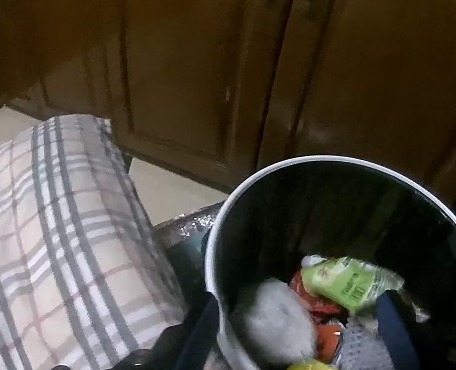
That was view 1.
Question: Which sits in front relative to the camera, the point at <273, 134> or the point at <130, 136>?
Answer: the point at <273, 134>

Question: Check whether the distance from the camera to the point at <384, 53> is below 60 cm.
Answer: yes

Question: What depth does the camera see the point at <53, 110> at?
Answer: 105.5 cm

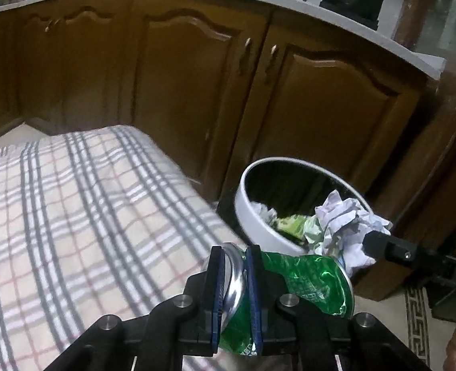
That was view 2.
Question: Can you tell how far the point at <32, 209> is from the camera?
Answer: 21.4 cm

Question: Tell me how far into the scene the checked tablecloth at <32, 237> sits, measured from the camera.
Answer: 18.9 cm

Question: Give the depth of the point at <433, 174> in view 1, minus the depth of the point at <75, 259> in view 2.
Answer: 23.1 cm

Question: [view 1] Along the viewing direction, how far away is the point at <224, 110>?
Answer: 61.7 cm

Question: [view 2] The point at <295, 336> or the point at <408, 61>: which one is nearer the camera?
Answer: the point at <295, 336>

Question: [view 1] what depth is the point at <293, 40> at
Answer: 44.0 cm

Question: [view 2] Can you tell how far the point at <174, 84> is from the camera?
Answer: 71.4 cm

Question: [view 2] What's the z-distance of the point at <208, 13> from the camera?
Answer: 55.6 cm

